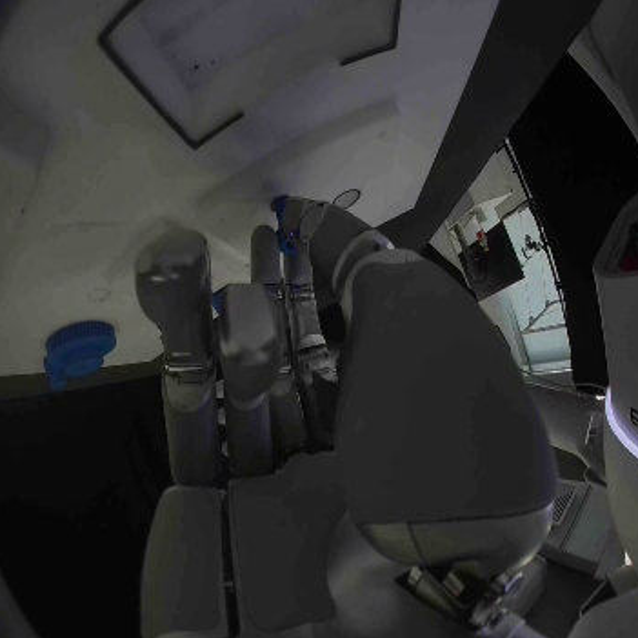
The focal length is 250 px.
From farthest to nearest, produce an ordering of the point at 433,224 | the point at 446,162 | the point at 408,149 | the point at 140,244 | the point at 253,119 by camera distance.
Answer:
1. the point at 433,224
2. the point at 446,162
3. the point at 408,149
4. the point at 140,244
5. the point at 253,119

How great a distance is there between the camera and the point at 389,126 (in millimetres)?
108

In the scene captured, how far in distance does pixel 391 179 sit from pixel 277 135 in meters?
0.10

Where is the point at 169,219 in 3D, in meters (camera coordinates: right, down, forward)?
(-0.076, -0.039, 0.108)

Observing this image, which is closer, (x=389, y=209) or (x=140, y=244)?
(x=140, y=244)

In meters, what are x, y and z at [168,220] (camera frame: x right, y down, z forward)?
(-0.077, -0.038, 0.108)

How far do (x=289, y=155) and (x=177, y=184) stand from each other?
0.171 feet

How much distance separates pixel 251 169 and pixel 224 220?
0.03 m

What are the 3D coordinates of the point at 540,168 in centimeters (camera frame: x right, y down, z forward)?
(106.0, -58.7, 77.9)

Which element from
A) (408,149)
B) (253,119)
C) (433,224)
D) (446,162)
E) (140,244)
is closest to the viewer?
(253,119)

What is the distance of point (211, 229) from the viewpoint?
0.425 feet

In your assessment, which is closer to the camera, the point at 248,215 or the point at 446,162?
the point at 248,215

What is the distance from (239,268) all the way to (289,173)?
0.09 m

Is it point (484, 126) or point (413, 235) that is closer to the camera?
point (484, 126)

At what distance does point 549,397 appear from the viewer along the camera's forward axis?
33.5 cm

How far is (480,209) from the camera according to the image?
1326 mm

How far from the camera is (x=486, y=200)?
1248 mm

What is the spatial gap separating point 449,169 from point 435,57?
0.15m

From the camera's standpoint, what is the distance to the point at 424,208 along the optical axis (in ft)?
0.90

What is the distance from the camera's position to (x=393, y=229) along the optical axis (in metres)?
0.30

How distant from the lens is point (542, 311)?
2.45 meters

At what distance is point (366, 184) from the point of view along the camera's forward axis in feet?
0.50

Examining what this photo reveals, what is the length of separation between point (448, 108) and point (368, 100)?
66mm
